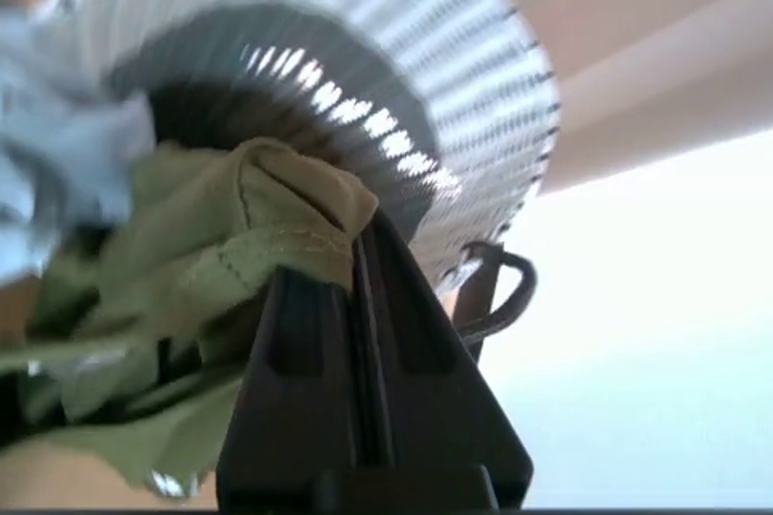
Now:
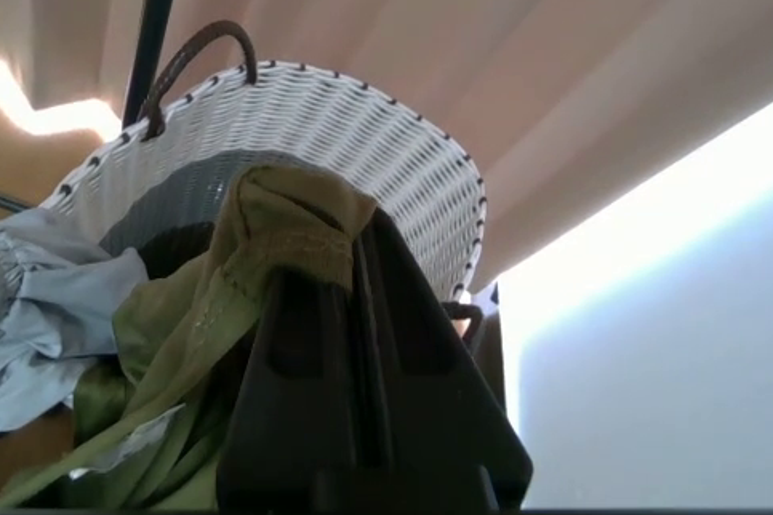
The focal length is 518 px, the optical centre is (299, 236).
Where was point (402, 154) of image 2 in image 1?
[472, 53]
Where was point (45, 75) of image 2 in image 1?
out of view
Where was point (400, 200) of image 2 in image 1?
[454, 107]
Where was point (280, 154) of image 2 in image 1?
[335, 14]
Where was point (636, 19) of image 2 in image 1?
out of view
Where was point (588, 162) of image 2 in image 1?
[657, 115]
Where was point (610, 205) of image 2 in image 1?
[660, 169]
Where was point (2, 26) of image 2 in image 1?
out of view
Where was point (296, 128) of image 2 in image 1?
out of view
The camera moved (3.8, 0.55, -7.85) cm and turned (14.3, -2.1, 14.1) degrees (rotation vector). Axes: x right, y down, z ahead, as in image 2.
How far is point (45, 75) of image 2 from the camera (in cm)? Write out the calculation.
Same point in image 1: out of view, so can't triangulate
Estimated depth ≈ 82.1 cm
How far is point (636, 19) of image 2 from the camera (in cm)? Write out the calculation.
Same point in image 1: out of view, so can't triangulate
Estimated depth ≈ 63.7 cm
